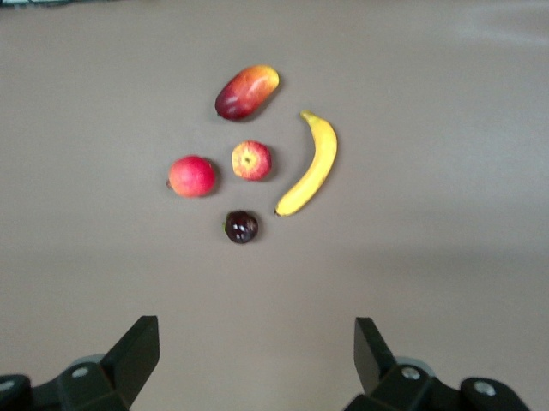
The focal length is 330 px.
Prompt: For a person standing where the camera is and facing the same way, which hand, left or right, is farther from the streaked red apple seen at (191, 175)?
(A) left
(B) right
Response: B

Prompt: If the streaked red apple gets towed away from the middle of the image, which side goes first, right or left?
(A) left
(B) right
Response: A

